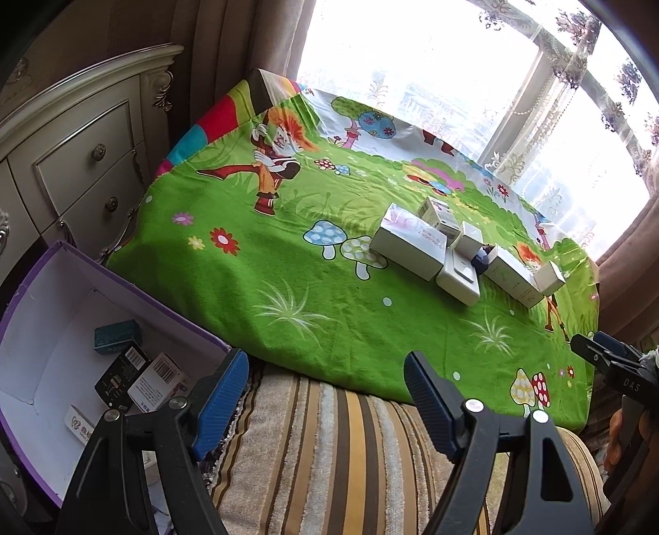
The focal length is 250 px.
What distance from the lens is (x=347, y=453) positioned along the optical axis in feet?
0.434

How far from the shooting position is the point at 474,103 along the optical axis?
47.5 cm

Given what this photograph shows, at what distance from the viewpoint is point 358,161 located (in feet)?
1.464

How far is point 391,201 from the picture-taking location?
0.382 m

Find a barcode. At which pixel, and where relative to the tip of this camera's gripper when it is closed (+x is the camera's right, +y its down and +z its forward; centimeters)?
[135, 356], offset (-21.3, 4.6, 8.9)

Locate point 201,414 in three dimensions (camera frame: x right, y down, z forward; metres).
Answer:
(-0.039, 0.041, 0.066)

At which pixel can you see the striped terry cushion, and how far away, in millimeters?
(329, 452), 132 millimeters

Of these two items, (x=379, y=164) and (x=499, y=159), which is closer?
(x=379, y=164)

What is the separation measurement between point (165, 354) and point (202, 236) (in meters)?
0.138

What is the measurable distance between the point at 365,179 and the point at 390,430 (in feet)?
1.234

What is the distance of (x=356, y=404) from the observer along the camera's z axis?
0.181 meters

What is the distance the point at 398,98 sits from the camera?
0.516m

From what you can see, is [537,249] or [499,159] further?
[499,159]

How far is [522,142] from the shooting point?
0.462m

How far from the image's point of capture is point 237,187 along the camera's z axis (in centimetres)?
29.0

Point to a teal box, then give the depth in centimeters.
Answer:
(117, 336), 23.1 centimeters

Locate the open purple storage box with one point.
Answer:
[49, 362]

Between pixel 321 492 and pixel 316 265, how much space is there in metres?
0.207

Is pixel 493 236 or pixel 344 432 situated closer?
pixel 344 432

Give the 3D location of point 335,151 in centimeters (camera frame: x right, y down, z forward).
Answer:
(2.0, -26.0, 44.8)

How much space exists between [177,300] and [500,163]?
0.825 metres

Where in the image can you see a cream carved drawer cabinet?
(82, 156)
